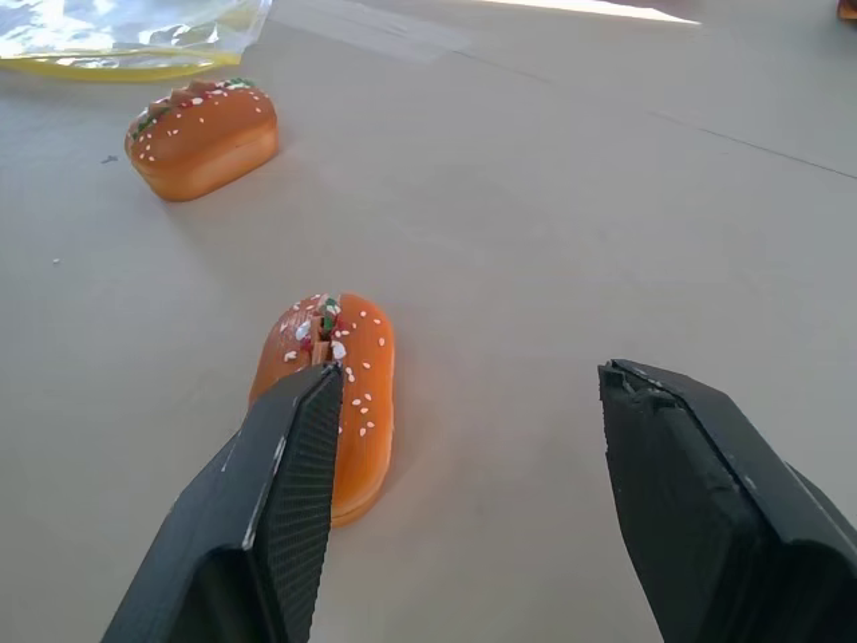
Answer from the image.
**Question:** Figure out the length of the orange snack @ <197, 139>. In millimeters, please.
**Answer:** Best guess, 75 mm.

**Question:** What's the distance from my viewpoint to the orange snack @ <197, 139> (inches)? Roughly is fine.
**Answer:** It's roughly 10 in from the lens.

